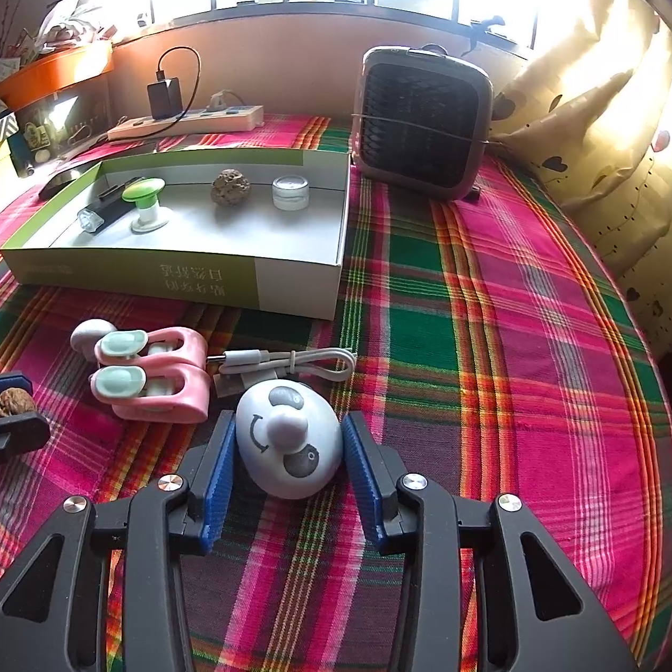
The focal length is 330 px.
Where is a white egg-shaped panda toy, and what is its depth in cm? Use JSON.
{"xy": [286, 426], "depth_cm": 10.1}
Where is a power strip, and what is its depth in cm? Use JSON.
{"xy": [236, 119], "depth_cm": 37.3}
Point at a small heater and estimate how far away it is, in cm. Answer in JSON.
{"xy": [422, 119], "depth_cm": 20.2}
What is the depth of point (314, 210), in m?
0.227
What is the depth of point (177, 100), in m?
0.394
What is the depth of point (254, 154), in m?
0.235
